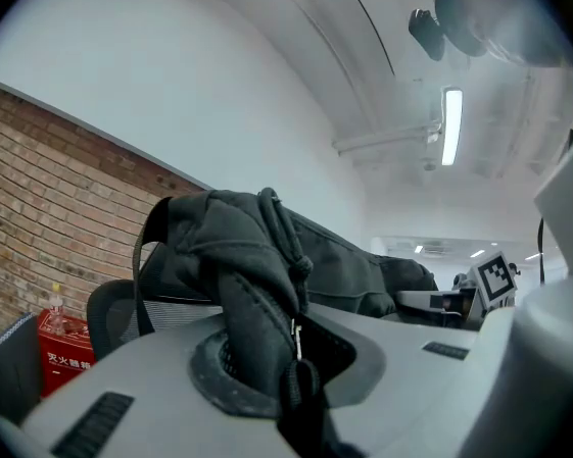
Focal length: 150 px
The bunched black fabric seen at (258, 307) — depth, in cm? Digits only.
7.2
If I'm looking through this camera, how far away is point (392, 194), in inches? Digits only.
102.7
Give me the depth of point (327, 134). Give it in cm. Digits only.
165.0
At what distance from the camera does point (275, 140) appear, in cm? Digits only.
104.5
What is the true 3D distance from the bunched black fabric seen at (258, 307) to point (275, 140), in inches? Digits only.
47.1
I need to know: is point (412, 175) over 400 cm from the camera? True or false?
False.
